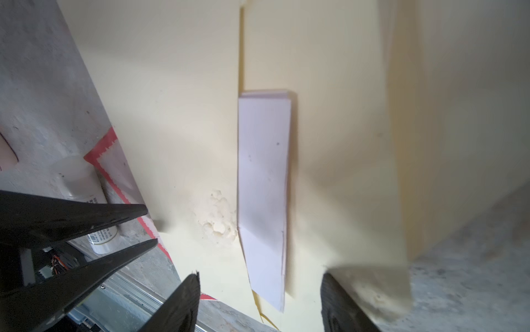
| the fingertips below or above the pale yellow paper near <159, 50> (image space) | below |
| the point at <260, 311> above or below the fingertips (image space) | below |
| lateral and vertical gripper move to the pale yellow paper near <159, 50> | left by 0.041 metres; up by 0.098 metres |
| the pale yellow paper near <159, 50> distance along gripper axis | 0.036 metres |
